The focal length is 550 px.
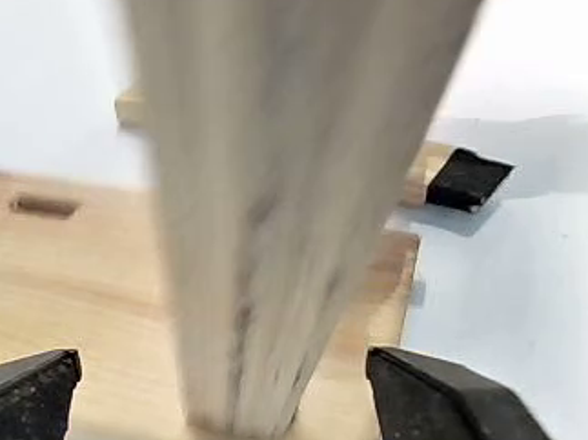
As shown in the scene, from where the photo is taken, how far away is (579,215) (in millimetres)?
317

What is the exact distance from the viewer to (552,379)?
0.775ft

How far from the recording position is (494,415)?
0.07m

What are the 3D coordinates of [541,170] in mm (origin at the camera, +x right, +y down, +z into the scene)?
(135, -25, 345)

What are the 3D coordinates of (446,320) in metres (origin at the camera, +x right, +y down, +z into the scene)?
(0.068, 0.046, 0.256)

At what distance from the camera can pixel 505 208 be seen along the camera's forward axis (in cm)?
31.8

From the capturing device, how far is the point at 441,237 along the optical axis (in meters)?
0.30

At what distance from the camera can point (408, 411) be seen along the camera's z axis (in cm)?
8.4

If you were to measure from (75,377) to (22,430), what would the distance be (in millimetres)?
22

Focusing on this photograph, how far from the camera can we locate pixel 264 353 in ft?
0.41

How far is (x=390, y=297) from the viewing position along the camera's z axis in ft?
0.76

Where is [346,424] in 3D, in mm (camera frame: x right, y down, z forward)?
(18, 68, 180)

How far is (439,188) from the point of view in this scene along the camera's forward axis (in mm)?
304
